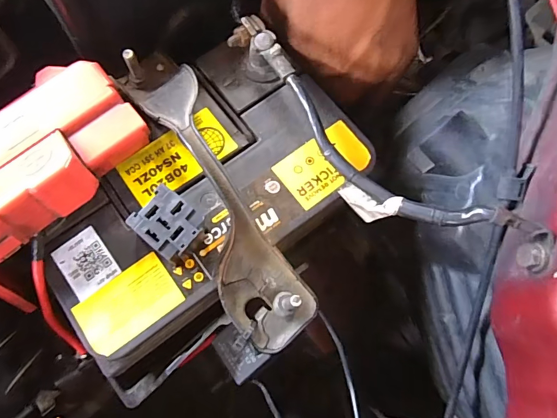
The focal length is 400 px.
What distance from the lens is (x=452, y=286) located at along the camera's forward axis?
250 mm

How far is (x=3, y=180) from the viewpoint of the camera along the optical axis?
170 mm

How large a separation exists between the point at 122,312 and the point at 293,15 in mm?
191

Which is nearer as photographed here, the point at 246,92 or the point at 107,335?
the point at 107,335

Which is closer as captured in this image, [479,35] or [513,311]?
[513,311]

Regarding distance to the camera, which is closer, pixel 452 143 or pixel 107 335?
pixel 107 335

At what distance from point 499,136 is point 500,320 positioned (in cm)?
9.4

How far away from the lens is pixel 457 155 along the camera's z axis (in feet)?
0.76

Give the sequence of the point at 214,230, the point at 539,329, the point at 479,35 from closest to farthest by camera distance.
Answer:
the point at 539,329 < the point at 214,230 < the point at 479,35

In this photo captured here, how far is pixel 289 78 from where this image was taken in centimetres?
21.6

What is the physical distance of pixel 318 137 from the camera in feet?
0.69

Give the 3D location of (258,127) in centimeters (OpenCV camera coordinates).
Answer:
(-1.3, -4.7, 22.9)

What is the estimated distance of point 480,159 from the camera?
0.748ft

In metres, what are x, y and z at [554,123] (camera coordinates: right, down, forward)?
(0.118, -0.038, 0.194)

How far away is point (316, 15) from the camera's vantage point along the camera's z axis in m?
0.22

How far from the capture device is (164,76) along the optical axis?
9.03 inches

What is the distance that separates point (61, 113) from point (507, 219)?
20.8cm

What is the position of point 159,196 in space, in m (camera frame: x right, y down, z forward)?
(-0.059, -0.006, 0.187)

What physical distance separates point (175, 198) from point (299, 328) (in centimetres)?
8.9

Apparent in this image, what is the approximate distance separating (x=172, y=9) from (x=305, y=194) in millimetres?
149

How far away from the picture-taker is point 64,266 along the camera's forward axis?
0.20 meters

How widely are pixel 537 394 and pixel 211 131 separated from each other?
0.625ft

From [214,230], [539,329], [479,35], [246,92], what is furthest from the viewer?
[479,35]
